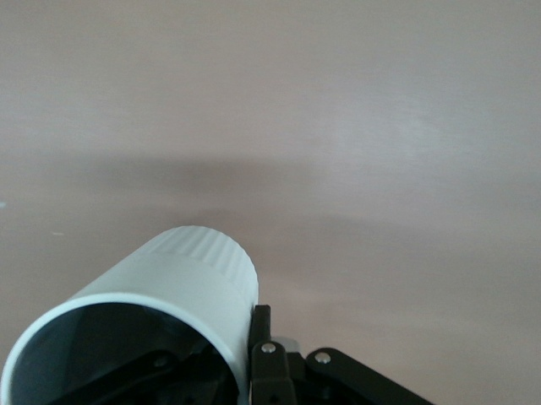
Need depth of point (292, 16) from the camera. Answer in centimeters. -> 28.0 centimeters
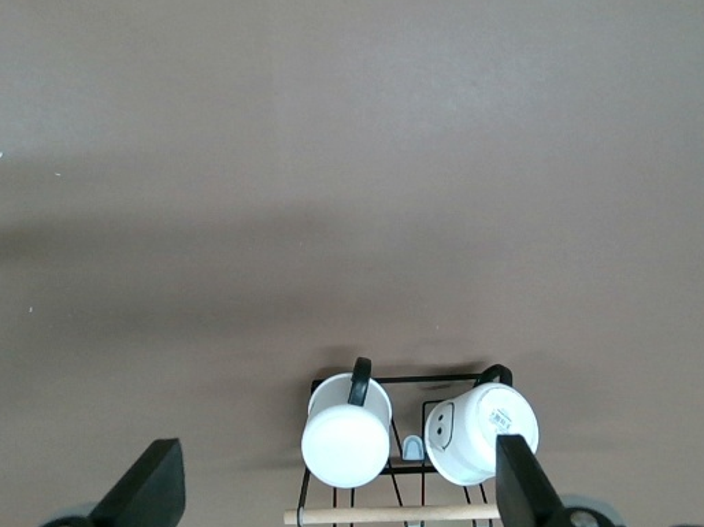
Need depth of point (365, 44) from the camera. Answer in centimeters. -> 57.2 centimeters
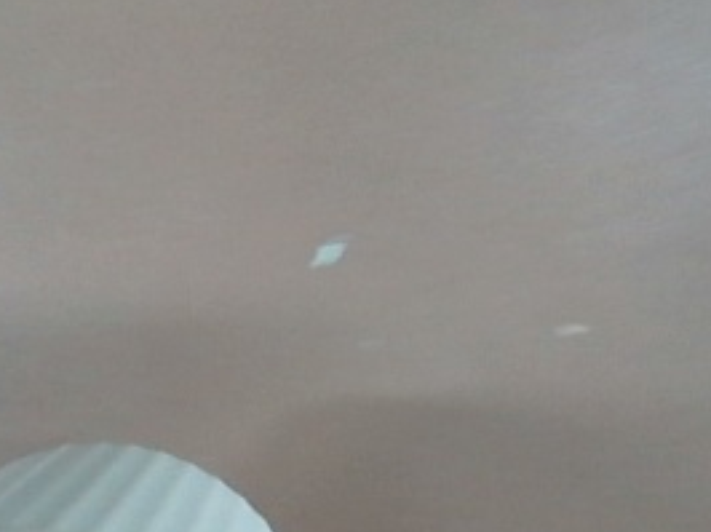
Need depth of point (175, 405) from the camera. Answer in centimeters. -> 27.2 centimeters
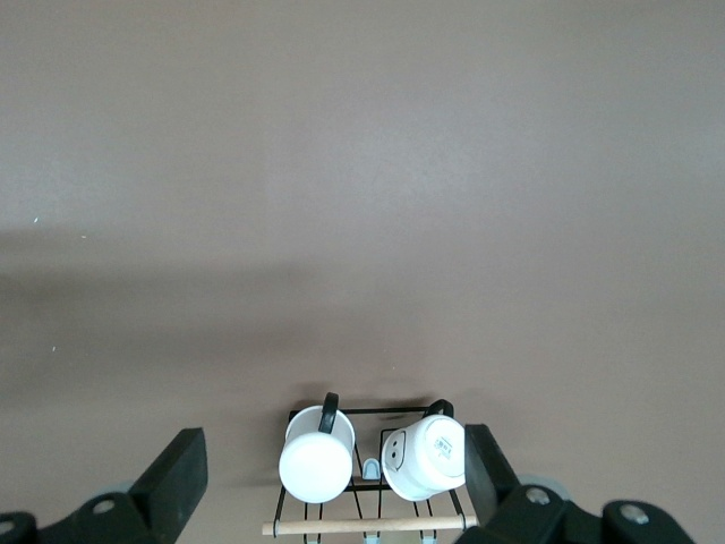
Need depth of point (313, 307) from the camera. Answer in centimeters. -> 63.8 centimeters
